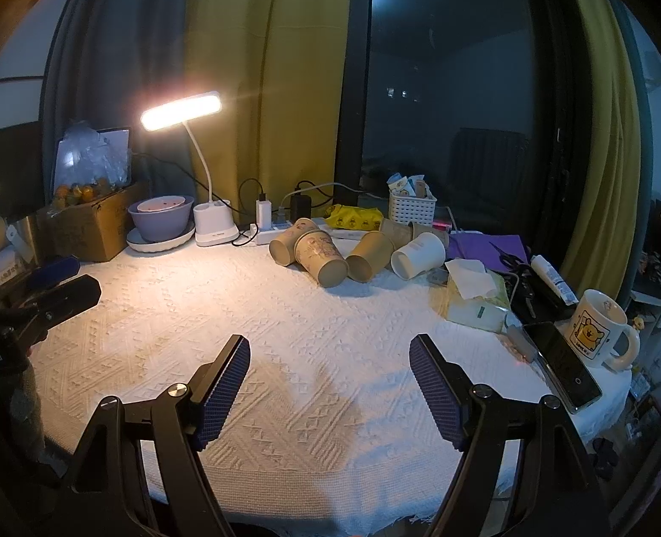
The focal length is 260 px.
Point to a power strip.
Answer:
(269, 233)

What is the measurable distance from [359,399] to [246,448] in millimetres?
118

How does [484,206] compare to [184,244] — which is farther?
[484,206]

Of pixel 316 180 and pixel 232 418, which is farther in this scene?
pixel 316 180

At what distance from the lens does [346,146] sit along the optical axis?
62.3cm

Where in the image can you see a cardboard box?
[93, 227]

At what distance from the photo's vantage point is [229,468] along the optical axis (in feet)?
0.521

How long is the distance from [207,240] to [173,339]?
288mm

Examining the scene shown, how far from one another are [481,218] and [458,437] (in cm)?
99.4

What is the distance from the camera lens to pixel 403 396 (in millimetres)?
234

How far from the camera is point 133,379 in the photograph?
0.211 m

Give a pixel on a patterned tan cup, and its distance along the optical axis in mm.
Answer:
[321,258], 398 mm

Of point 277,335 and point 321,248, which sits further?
point 321,248

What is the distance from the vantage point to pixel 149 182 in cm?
53.1

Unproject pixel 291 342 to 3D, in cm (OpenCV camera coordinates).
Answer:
(-4.5, 8.5, 29.3)

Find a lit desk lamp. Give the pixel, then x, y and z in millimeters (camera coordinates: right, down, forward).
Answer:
[181,111], at (-264, -279, 346)

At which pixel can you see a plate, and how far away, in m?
(160, 246), 0.453 m

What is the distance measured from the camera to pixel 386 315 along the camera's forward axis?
0.353 m

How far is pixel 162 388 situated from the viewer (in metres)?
0.212

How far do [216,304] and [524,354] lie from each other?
1.380 ft

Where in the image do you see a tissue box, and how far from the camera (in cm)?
(476, 301), 30.9 cm

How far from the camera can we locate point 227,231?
549 mm

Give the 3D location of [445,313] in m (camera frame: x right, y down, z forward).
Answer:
(0.164, 0.064, 0.344)
